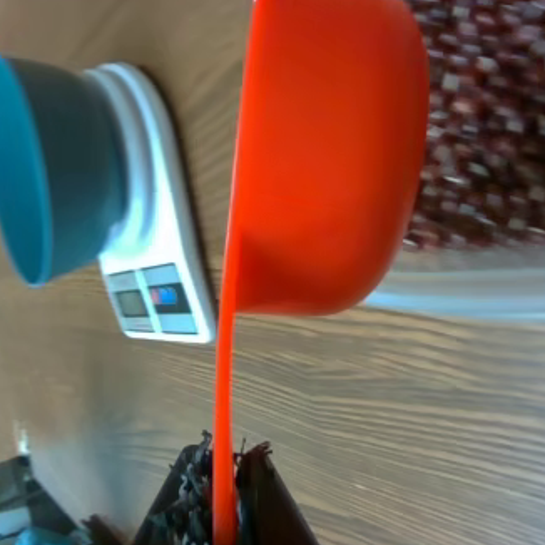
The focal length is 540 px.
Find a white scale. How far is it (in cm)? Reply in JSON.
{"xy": [151, 261], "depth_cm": 41.7}
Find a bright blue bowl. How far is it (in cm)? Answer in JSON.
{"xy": [47, 134], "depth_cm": 32.8}
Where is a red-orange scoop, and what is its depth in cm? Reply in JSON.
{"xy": [333, 114], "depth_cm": 8.9}
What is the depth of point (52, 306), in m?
0.757
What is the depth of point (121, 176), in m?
0.371
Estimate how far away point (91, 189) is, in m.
0.353
